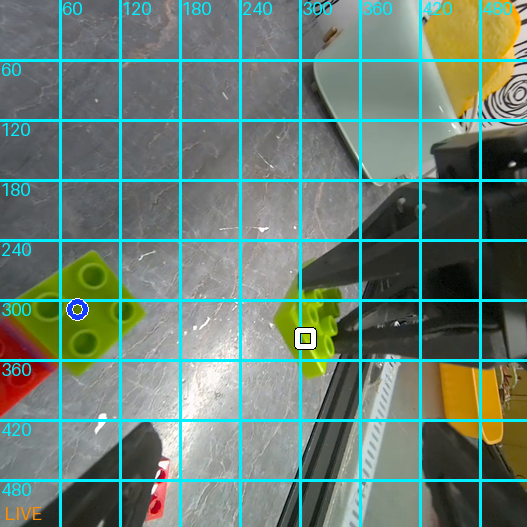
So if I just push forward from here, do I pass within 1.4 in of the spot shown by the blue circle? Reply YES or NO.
NO

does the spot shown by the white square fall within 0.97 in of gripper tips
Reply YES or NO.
NO

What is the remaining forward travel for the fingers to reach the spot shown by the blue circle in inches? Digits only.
1.1

